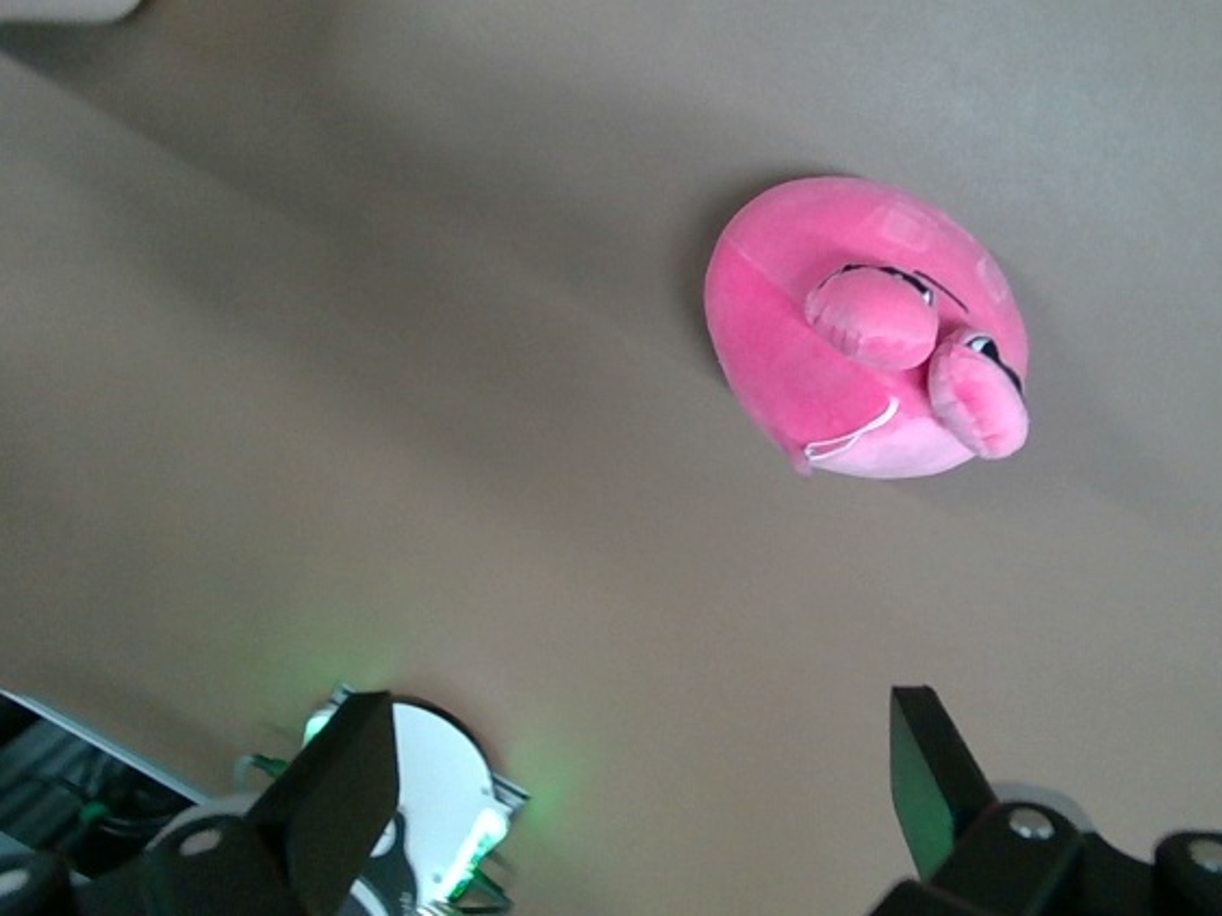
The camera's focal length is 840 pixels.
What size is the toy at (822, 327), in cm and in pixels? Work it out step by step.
Real span ≈ 16.8 cm
Edges: (708, 327), (1023, 327)
Span in pixels = 1023 - 708 = 315 px
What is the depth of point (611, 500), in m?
0.607
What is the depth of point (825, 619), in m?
0.610
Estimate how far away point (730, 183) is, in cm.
52.3
